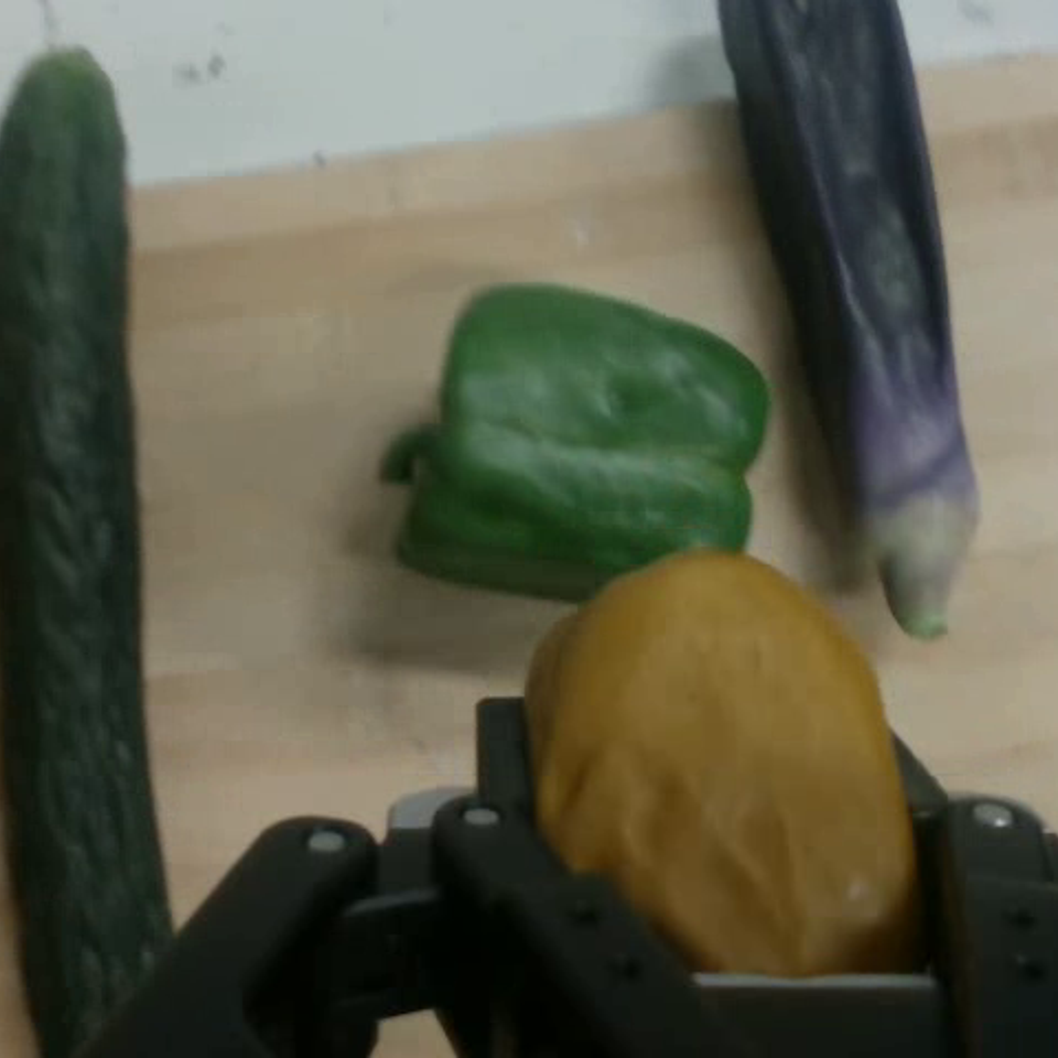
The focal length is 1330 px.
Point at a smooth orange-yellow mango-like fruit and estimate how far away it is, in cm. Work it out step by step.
Pixel: (721, 761)
Endpoints: (535, 788), (896, 752)
Size in pixels = √((896 − 535)² + (788 − 752)²) = 363 px
Physical size ≈ 4.0 cm
Distance from the camera = focal length × physical size / size in pixels = 1330 × 4.0 / 363 = 14.7 cm
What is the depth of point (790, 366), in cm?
35.0
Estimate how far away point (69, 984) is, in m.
0.296
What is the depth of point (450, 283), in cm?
36.2
